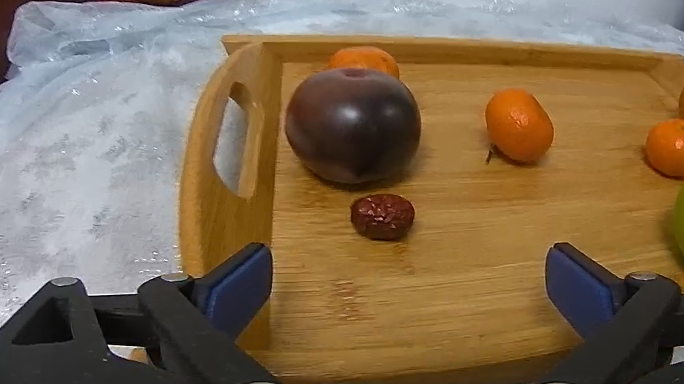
Turned upside down by a half turn, would the image show the wooden tray seen at x=450, y=303 in its right half? No.
Suppose the image were accidentally flipped left-to-right. On which side of centre would the wooden tray seen at x=450, y=303 then be, left or right? Left.
